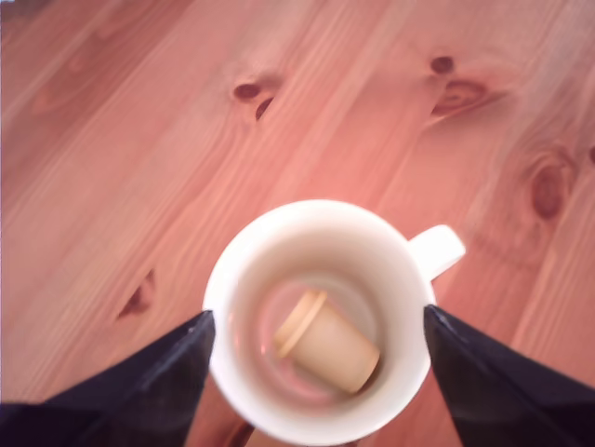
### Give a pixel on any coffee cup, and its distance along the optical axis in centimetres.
(322, 322), 18.4 cm

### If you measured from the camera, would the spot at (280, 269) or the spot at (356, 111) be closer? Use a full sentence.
Between the spot at (280, 269) and the spot at (356, 111), the one that comes first in depth is the spot at (280, 269).

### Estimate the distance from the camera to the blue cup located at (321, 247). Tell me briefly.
I can't find the blue cup in this picture.

